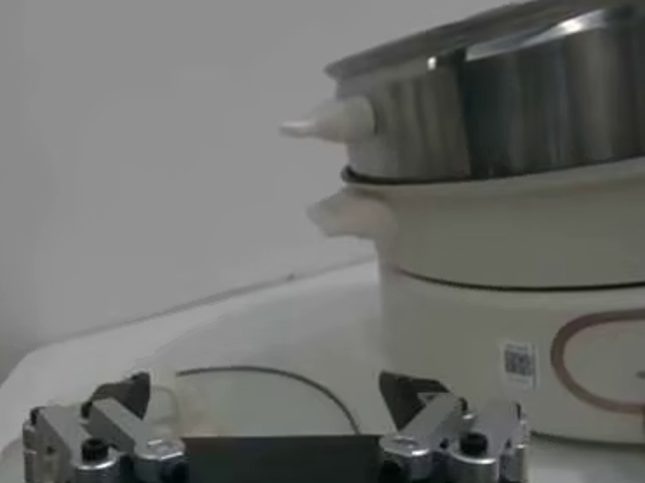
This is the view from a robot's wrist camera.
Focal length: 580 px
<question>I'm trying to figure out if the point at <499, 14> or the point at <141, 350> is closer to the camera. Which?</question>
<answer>The point at <499, 14></answer>
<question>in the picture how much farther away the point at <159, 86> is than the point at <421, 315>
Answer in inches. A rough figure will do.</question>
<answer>11 in</answer>
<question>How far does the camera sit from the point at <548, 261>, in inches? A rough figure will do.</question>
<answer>11 in</answer>
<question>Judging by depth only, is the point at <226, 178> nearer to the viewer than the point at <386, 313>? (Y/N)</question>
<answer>N</answer>
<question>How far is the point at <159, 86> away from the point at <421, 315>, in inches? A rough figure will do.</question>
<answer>17 in</answer>
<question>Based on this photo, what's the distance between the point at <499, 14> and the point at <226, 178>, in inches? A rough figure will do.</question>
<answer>17 in</answer>
